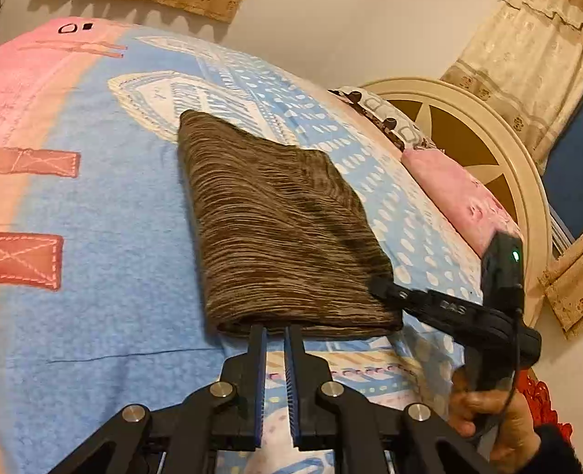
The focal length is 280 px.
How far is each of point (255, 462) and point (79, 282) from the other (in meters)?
0.166

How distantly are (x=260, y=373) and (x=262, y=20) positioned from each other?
7.477 feet

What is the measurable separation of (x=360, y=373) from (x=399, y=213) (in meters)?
0.415

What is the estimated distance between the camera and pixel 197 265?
0.218 meters

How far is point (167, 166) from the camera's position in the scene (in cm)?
28.3

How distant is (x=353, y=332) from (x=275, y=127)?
43.1 centimetres

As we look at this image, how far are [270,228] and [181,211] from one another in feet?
0.284

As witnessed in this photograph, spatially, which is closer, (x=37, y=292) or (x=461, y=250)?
(x=37, y=292)

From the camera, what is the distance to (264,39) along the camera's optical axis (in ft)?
5.835

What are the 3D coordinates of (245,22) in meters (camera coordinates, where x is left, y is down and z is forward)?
(0.297, -1.576, 1.617)

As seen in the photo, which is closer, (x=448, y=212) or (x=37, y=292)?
(x=37, y=292)

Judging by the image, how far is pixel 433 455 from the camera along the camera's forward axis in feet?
0.155

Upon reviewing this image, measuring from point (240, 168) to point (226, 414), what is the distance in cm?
23.6

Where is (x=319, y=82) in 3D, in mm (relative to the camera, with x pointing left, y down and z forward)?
(-260, -1351, 2216)

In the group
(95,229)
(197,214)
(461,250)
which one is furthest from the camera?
(461,250)

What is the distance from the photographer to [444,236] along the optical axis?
0.661 meters

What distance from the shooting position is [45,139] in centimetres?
20.7

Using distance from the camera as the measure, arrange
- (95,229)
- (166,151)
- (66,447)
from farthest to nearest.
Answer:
(166,151), (95,229), (66,447)

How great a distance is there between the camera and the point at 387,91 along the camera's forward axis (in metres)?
1.598

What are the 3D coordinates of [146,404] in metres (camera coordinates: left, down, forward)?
(0.083, 0.096, 0.127)

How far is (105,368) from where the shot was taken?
127mm

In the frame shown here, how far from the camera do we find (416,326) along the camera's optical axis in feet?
1.037

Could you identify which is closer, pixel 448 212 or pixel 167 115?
pixel 167 115
